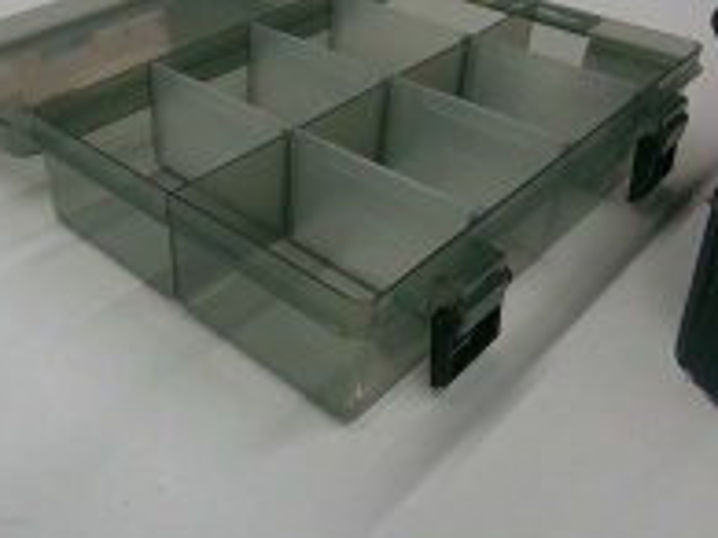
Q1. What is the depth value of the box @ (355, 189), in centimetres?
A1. 22.8 centimetres

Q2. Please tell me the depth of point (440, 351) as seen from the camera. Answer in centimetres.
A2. 20.0 centimetres

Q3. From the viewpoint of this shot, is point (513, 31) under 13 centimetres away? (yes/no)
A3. no

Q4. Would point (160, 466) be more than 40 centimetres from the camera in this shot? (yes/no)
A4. no

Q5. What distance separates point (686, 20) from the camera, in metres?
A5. 0.433 metres

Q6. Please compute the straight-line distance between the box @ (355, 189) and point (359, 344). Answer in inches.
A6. 2.4 inches

